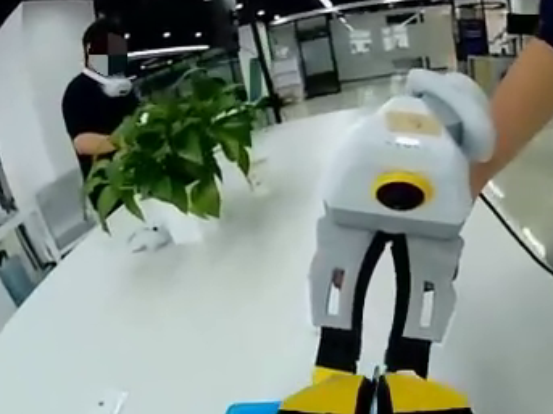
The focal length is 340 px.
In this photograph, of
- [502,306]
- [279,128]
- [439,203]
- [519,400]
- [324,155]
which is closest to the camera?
[439,203]

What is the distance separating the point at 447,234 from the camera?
168 mm

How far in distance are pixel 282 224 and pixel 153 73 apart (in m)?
5.391

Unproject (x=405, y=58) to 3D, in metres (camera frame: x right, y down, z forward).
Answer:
(2.112, -2.648, 5.233)

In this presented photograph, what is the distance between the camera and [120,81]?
4.361 feet

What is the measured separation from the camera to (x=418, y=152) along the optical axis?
14.0cm

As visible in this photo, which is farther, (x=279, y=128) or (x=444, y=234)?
(x=279, y=128)

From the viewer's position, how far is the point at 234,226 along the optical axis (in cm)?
74.7

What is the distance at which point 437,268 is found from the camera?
0.170 meters

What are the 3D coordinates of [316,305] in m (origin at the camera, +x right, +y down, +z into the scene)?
(0.021, 0.053, 0.178)

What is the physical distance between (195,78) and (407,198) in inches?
23.91

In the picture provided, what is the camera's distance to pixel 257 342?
0.404m

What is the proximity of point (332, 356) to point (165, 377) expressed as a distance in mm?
320

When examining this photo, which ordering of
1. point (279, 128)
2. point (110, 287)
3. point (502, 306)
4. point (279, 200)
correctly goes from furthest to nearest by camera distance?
1. point (279, 128)
2. point (279, 200)
3. point (110, 287)
4. point (502, 306)

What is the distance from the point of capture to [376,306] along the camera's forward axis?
39.4cm

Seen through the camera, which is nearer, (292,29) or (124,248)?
(124,248)

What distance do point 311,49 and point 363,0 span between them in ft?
4.228

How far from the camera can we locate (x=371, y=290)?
0.423 m

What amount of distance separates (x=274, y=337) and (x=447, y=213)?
0.310 meters

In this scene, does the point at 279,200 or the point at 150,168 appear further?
the point at 279,200

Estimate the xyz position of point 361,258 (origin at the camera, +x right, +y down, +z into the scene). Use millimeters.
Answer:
(47, 29, 184)

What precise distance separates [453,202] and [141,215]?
2.073 feet

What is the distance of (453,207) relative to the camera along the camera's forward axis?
0.488 ft
